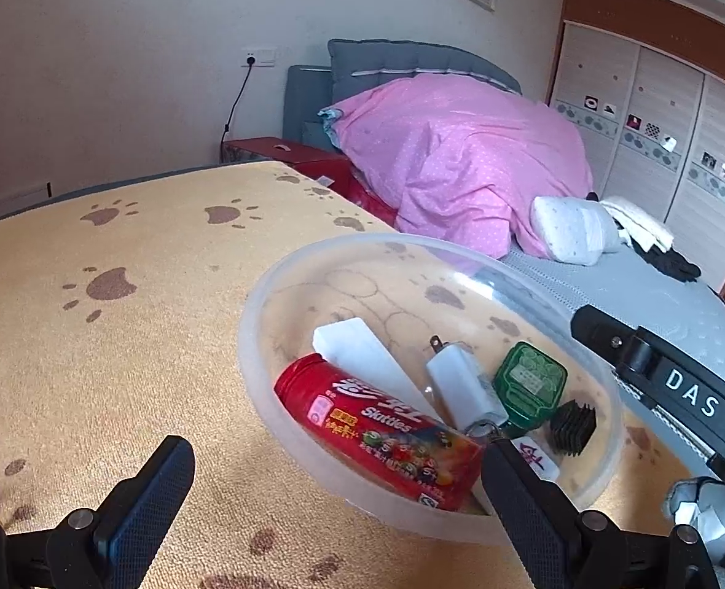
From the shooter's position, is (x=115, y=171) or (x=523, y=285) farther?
(x=115, y=171)

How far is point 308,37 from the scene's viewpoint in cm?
149.3

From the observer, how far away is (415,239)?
0.289 m

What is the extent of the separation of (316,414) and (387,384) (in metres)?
0.047

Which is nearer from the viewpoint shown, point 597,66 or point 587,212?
point 587,212

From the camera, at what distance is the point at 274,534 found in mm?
125

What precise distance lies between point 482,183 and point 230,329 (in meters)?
1.026

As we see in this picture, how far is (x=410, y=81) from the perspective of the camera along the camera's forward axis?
61.53 inches

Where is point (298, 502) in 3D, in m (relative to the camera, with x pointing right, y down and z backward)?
(-0.026, 0.086, -0.139)

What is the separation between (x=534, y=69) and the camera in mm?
2754

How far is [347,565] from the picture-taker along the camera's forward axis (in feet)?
0.392

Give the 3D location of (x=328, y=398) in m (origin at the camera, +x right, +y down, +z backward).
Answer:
(-0.014, 0.042, -0.148)

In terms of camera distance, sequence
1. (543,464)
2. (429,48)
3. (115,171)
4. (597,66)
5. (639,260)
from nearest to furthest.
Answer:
1. (543,464)
2. (115,171)
3. (639,260)
4. (429,48)
5. (597,66)

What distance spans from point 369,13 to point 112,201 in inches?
75.07

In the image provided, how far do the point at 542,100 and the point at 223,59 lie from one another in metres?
3.055

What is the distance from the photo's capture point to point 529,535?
7.2 cm

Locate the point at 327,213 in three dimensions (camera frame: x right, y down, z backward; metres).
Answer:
(-0.036, -0.084, -0.384)

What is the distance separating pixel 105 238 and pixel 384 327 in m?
0.253

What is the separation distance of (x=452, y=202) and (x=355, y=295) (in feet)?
3.144

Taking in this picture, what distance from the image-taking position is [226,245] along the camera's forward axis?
29.6 centimetres

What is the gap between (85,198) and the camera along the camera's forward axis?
0.339m

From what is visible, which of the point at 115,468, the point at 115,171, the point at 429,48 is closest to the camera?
the point at 115,468

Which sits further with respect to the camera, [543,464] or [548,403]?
[548,403]
